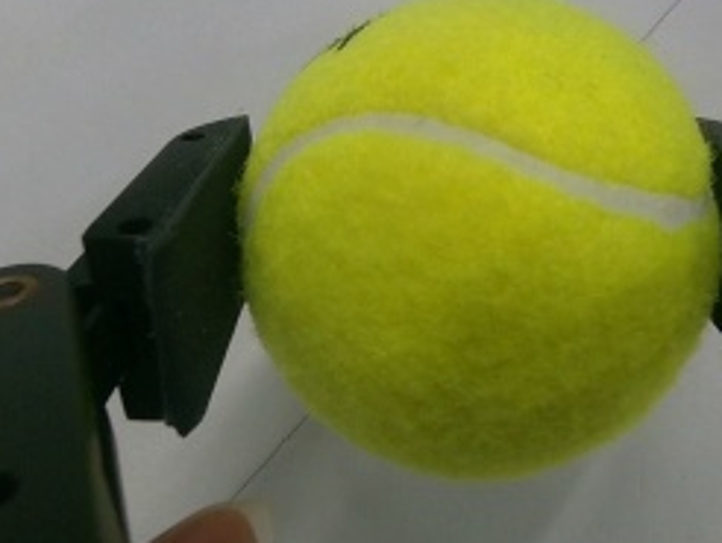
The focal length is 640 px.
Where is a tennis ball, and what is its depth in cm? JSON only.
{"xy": [479, 221], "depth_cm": 7.4}
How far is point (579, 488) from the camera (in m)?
0.139
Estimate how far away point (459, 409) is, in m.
0.080
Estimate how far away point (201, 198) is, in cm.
8.6
